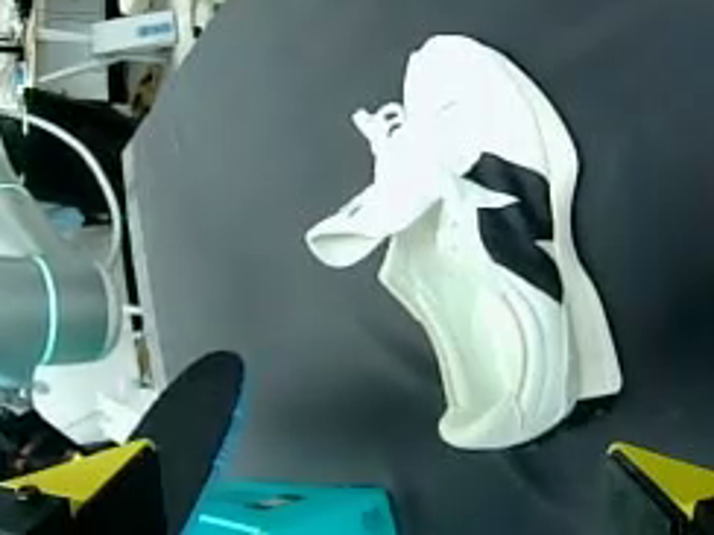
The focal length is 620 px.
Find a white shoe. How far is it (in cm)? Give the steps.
Location: (478, 156)
Edges: (383, 109), (585, 396)
Span in the image = √((585 - 383)² + (396 - 109)²) = 351 px
Physical span ≈ 23.7 cm
Depth = focal length × physical span / span in the image = 620 × 23.7 / 351 = 41.9 cm
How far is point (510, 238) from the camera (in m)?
0.361
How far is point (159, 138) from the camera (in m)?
1.025
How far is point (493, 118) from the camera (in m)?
0.399
